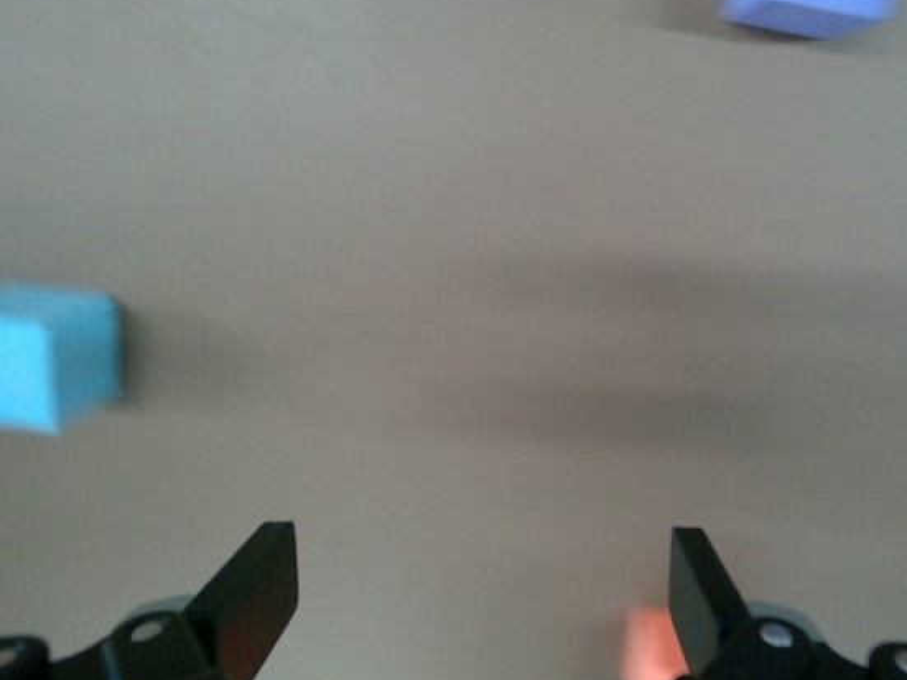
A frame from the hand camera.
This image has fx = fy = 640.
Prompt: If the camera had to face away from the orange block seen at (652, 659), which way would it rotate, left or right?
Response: left

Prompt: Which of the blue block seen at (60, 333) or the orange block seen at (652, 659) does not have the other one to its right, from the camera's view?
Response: the orange block

